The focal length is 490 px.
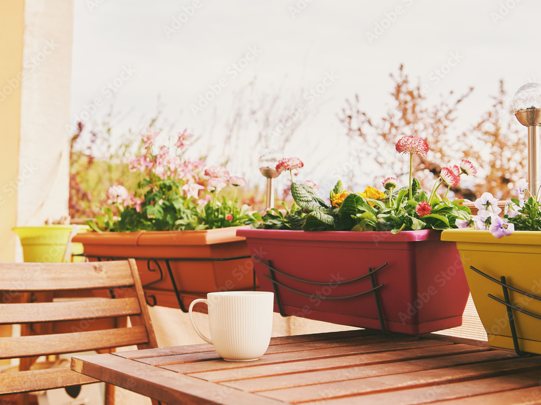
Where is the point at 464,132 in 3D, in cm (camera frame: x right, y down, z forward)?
(117, -43, 300)

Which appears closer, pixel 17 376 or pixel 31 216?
pixel 17 376

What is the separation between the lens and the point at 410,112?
119 inches

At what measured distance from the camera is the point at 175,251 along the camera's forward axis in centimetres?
140

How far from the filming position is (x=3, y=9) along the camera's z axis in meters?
2.81

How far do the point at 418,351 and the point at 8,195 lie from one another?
259cm

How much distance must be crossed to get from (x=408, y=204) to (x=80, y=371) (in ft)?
2.01

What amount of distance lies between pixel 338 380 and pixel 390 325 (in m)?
0.32

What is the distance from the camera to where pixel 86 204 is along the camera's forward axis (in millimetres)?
3752

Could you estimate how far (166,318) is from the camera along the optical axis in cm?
194

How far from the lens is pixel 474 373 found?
642 millimetres

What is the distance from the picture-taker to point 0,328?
212 centimetres

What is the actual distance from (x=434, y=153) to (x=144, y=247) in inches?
80.7

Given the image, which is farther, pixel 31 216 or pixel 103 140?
pixel 103 140

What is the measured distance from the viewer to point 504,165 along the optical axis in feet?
9.44

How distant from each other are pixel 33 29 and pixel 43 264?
215 cm

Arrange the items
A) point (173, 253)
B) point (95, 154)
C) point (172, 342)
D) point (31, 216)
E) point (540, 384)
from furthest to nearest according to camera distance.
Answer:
1. point (95, 154)
2. point (31, 216)
3. point (172, 342)
4. point (173, 253)
5. point (540, 384)

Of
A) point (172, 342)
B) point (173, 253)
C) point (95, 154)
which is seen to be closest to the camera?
point (173, 253)

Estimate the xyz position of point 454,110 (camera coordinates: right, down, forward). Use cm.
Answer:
(110, -55, 297)

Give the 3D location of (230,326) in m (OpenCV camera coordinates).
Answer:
(-0.06, 0.17, 0.69)

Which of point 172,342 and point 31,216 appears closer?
point 172,342

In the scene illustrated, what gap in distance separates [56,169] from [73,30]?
85cm

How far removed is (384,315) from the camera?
89 cm
